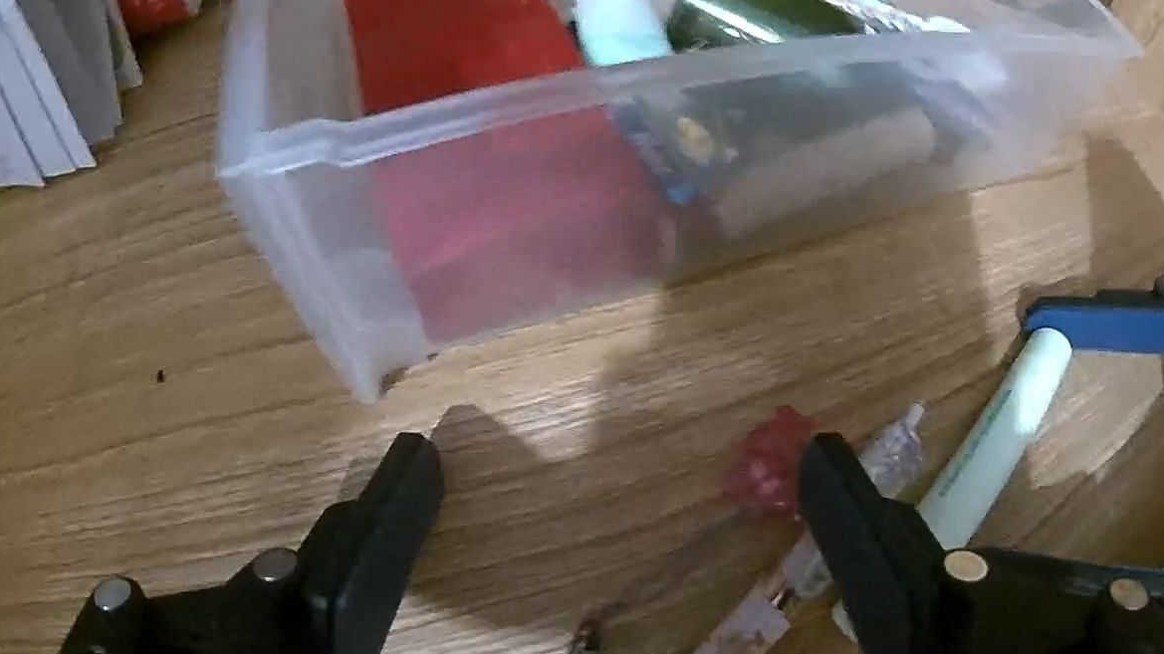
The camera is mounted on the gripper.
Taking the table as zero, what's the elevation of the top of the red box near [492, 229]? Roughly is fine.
It reaches 0.07 meters.
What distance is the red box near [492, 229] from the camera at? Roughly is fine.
Somewhere near 0.10 meters.
